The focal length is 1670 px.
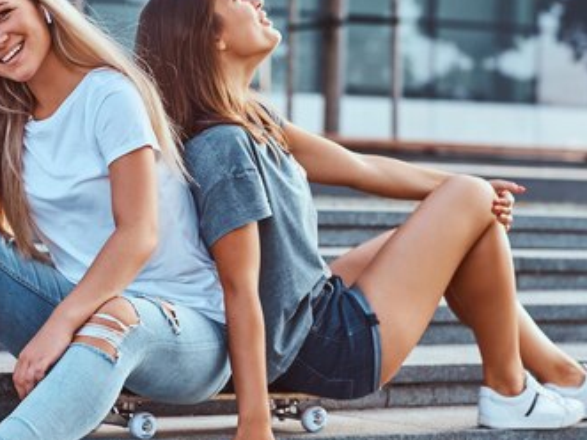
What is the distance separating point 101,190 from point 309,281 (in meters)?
0.59

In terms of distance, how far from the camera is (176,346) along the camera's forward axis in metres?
3.79

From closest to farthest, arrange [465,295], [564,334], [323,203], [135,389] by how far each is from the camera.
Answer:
[135,389], [465,295], [564,334], [323,203]

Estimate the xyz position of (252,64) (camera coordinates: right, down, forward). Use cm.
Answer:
(-10, -39, 413)

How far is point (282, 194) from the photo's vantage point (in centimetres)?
412

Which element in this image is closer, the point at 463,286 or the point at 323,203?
the point at 463,286

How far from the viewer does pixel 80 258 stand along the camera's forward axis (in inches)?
157

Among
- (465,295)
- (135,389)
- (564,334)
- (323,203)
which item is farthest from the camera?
(323,203)

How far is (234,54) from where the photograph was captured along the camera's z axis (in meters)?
4.07

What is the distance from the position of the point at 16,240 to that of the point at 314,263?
2.47 ft

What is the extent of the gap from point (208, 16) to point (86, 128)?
0.41 meters

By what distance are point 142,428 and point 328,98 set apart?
7.39 metres

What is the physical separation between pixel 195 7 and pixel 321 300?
0.82 m

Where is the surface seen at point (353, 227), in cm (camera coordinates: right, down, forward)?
(25, 3, 688)

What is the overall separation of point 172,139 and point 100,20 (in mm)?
437

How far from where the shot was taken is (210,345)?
3.88 m

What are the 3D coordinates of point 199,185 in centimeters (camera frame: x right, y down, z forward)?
(-22, -8, 395)

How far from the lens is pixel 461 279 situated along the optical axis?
14.8 feet

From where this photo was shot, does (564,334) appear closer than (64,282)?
No

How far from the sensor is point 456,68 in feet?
60.9

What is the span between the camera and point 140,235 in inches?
147

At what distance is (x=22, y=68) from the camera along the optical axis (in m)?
3.89
